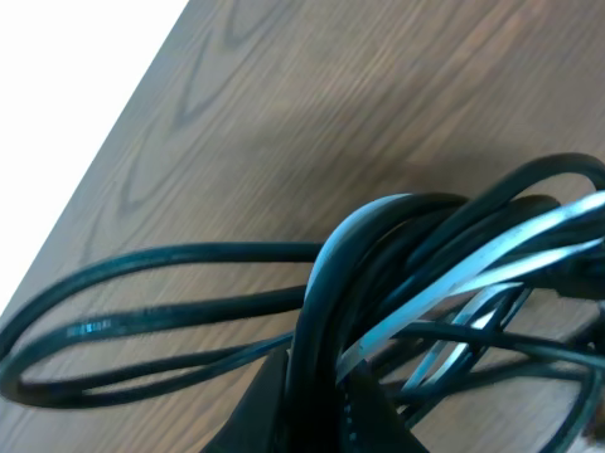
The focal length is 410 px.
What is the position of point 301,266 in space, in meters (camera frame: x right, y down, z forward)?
(0.000, 0.030, 0.310)

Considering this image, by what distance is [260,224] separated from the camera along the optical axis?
0.339 metres

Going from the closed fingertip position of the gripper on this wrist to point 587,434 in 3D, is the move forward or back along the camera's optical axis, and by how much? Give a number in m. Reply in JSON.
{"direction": "forward", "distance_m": 0.104}

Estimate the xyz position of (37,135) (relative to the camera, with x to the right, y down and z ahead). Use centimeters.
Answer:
(-28.1, -9.7, 44.1)

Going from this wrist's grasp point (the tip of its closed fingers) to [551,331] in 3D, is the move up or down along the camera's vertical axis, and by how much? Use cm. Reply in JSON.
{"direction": "down", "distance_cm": 2.4}

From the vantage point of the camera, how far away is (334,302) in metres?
0.085

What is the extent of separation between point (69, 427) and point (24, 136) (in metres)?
0.302

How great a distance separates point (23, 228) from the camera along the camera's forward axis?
48.9 cm

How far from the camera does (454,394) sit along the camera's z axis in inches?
9.29

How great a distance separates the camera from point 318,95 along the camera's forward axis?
1.103 ft

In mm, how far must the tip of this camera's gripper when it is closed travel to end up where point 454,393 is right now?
177

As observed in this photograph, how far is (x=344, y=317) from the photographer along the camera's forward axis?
85mm

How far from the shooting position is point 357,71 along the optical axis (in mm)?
320

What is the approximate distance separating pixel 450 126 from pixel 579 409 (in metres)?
0.180

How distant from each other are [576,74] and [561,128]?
0.034 m

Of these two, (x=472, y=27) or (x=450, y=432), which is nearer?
(x=450, y=432)

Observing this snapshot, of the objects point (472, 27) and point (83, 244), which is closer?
point (472, 27)

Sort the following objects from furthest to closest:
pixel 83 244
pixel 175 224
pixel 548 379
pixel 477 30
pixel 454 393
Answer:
pixel 83 244
pixel 175 224
pixel 477 30
pixel 454 393
pixel 548 379

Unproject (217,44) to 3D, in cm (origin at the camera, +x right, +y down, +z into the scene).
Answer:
(-8.6, -18.5, 41.8)

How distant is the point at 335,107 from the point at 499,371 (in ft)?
0.719

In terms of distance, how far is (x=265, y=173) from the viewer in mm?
348

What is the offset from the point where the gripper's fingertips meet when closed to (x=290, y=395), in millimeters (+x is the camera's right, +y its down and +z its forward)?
(-5, -1, -16)

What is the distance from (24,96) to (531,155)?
1.502ft

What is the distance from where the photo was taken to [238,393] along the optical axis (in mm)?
316

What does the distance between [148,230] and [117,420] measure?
0.179 meters

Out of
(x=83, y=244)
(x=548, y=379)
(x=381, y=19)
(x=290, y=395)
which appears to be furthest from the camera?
(x=83, y=244)

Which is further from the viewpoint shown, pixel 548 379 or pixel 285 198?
pixel 285 198
